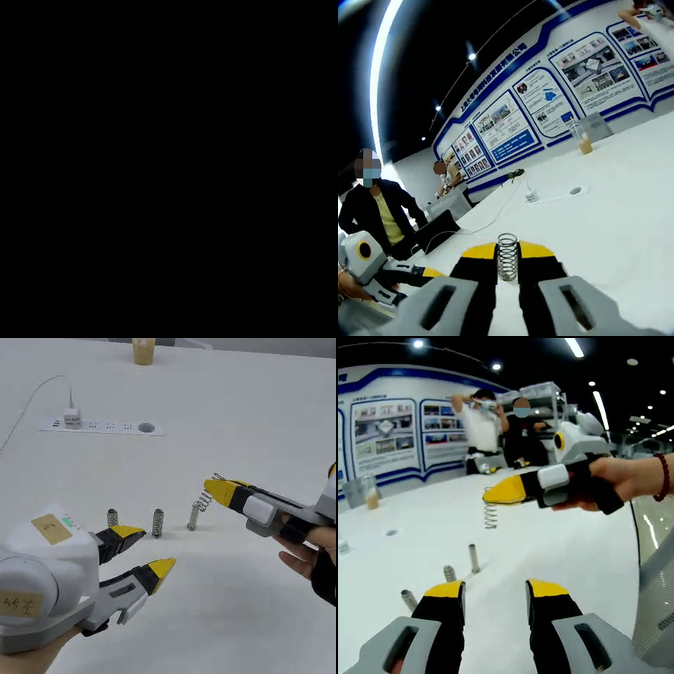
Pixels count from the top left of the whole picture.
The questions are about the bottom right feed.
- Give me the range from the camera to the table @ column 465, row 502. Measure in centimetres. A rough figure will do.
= 66
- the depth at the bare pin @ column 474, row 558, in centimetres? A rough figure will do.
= 26
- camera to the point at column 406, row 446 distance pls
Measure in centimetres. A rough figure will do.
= 177
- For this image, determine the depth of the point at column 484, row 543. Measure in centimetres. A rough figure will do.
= 37
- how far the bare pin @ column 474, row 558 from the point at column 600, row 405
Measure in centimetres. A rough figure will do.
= 554
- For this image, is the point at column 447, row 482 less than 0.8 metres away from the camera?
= No.
